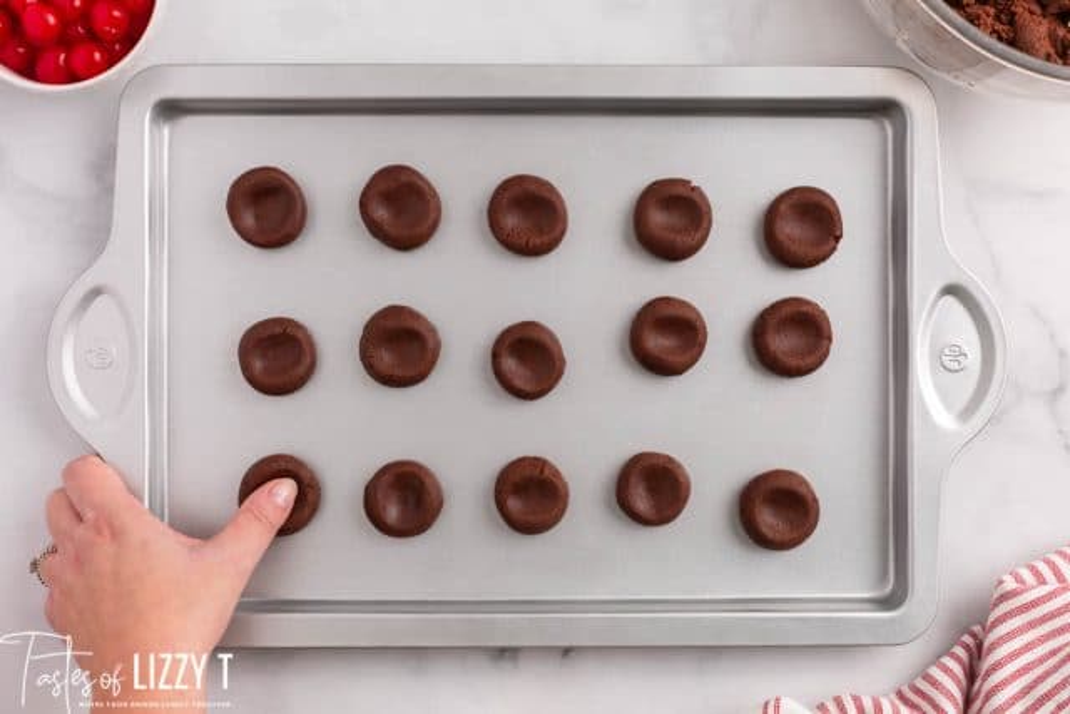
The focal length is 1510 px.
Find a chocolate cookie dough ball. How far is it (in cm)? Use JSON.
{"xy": [400, 208], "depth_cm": 72.8}
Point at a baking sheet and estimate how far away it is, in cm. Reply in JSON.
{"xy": [592, 308], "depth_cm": 73.3}
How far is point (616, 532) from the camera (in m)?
0.73
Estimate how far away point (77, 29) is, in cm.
71.1
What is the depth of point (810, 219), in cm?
73.0
